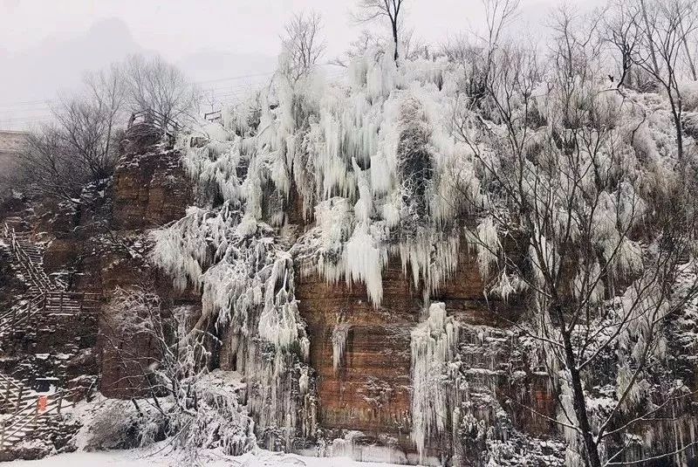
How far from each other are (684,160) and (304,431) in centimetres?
1284

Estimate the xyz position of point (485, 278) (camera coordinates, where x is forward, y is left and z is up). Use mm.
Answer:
(12227, -3795, -1237)

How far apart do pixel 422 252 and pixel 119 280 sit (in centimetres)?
1077

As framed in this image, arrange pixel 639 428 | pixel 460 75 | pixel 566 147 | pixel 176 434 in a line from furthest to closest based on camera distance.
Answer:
pixel 460 75, pixel 176 434, pixel 639 428, pixel 566 147

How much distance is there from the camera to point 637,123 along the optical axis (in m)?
13.0

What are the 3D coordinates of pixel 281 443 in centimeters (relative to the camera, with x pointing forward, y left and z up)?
(1263, 194, -604)

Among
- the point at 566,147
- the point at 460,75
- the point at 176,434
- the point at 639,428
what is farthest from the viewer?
the point at 460,75

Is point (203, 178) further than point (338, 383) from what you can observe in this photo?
Yes

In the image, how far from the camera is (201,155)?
1636 cm

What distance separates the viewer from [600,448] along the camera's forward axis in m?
10.4

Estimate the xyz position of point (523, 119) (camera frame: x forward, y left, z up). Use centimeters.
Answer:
(1330, -526, 346)

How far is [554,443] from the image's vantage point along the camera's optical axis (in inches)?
433

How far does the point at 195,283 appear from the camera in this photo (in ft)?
49.0

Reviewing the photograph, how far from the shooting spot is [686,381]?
35.1ft

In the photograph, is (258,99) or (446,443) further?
(258,99)

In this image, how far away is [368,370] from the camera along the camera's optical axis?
40.9 feet

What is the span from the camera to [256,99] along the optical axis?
57.3 ft

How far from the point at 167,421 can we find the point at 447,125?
41.7ft

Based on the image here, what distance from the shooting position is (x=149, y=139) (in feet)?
56.9

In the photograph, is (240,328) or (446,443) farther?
(240,328)

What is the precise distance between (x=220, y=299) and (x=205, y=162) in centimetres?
533

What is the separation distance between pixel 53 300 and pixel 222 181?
29.2 feet

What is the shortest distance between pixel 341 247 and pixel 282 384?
4.39 m
